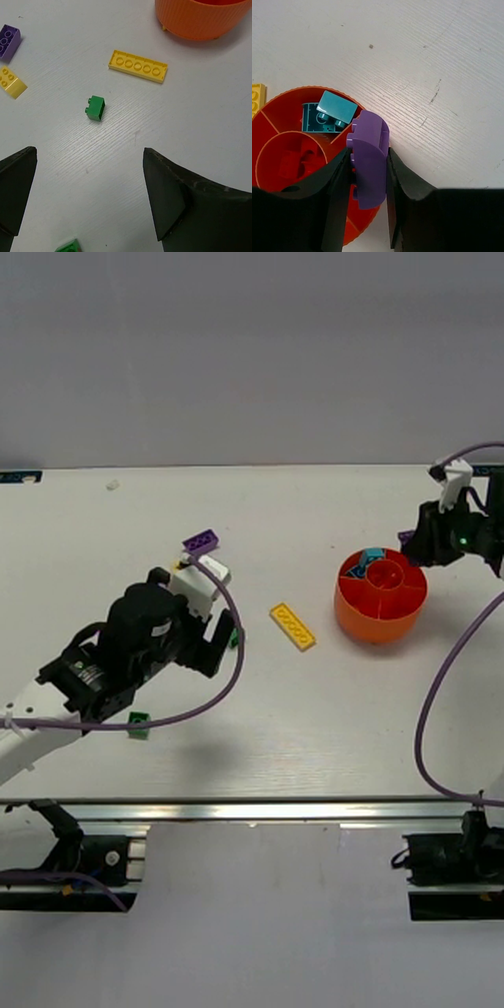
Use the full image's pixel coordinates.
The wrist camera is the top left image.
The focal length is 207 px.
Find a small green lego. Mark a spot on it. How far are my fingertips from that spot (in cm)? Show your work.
Where the fingertips would meet: at (88, 151), depth ~ 14.9 cm
Small green lego: at (96, 108), depth ~ 31.7 cm
Forward = object depth - fingertip depth = 31.7 - 14.9 = 16.8 cm
Right of the fingertips ~ 0.6 cm
Down from the fingertips ~ -4.7 cm
Straight-line distance = sqrt(forward**2 + right**2 + down**2) = sqrt(16.8**2 + 0.6**2 + (-4.7)**2) = 17.5 cm
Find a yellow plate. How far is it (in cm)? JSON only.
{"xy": [138, 66], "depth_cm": 35.1}
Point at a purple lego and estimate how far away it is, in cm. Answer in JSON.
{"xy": [5, 41], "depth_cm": 37.9}
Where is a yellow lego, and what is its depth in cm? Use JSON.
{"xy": [11, 82], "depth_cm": 35.5}
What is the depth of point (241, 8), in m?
0.27
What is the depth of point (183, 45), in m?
0.36
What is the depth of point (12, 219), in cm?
10.8
